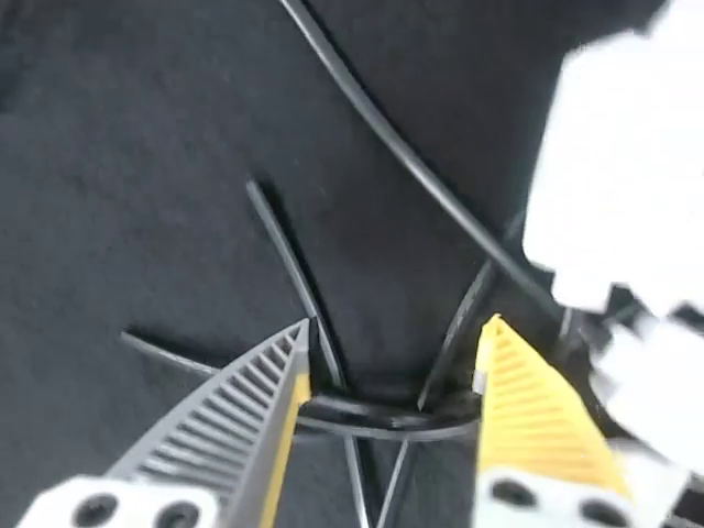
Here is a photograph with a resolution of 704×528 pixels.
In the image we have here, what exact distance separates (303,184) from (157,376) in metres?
0.08

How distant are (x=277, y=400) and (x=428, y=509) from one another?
8.7cm

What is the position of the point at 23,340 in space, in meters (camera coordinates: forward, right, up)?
(0.172, -0.109, -0.028)

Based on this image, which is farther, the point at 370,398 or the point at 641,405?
the point at 370,398

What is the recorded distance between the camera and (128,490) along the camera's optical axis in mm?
73

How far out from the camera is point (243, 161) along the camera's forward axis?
0.15 metres

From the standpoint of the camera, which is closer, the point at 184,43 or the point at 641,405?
the point at 641,405

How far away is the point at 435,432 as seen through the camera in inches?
5.77

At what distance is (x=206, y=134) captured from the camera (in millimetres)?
149

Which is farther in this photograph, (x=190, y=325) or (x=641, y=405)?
(x=190, y=325)

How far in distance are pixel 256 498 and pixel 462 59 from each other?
0.12 meters

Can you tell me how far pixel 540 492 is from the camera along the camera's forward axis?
7.3cm

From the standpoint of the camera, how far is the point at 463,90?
0.14m

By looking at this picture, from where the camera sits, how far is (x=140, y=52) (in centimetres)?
14.8

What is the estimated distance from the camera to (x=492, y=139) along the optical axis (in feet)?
0.45

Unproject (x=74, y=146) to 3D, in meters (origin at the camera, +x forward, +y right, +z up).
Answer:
(0.157, -0.083, 0.035)

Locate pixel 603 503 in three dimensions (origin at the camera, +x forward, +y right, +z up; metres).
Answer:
(0.072, 0.038, -0.035)

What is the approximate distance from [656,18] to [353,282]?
104 mm

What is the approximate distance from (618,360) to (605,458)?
1.93 inches

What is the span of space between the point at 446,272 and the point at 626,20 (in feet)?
0.26

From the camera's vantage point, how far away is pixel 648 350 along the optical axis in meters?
0.12
